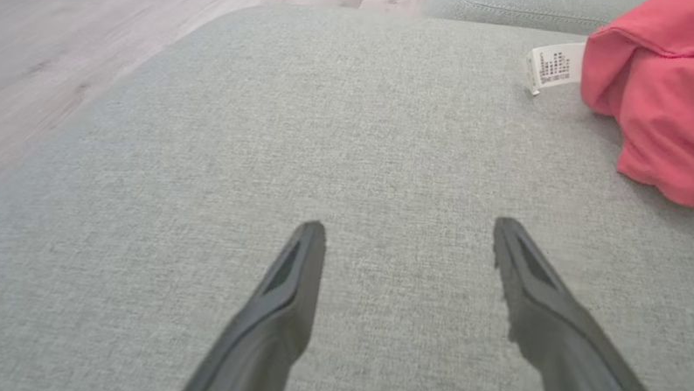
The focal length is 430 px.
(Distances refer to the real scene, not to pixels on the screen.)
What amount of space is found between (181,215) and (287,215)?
0.166 feet

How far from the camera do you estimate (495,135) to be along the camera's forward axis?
9.72 inches

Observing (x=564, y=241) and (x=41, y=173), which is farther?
(x=41, y=173)

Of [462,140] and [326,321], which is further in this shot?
[462,140]

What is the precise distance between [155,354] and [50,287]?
0.06 m

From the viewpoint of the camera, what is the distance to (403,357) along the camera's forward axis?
161 millimetres

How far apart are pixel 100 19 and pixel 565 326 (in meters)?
1.53

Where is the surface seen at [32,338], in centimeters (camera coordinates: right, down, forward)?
(-12.3, 5.6, 18.0)

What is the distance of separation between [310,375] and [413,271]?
0.06m

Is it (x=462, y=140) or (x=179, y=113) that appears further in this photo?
(x=179, y=113)

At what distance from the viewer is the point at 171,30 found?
125.0cm

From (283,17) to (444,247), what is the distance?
0.31 m

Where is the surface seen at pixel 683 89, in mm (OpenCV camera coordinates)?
(162, -52, 185)

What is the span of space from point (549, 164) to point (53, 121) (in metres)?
1.00

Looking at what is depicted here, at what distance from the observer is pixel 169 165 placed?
0.805ft

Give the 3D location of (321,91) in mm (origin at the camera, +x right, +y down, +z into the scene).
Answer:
(-17, -71, 293)

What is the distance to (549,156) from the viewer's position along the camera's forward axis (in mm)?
231

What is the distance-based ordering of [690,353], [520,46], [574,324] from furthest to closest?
[520,46], [690,353], [574,324]

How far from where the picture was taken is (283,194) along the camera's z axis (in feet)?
0.73

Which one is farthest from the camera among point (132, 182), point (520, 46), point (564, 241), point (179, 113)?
point (520, 46)

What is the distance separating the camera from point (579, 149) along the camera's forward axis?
234 millimetres

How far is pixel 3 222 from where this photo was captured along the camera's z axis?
22.9cm

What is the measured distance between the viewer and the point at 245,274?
7.50 inches
